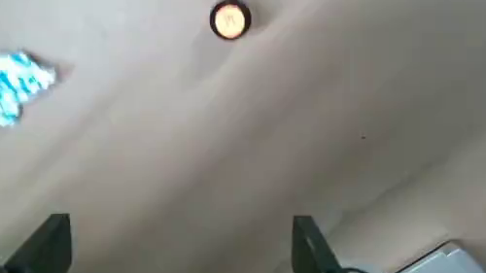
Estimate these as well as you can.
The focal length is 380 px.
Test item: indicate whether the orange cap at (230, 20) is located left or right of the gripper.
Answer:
right
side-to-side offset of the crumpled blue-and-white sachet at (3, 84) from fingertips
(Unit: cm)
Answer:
26.3 centimeters left
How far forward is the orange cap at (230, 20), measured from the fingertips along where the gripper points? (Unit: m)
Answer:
0.239 meters
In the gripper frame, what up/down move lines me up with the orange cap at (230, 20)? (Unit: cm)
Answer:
10.0 centimeters up
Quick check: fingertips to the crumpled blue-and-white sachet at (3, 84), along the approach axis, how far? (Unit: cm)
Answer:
34.2 centimeters
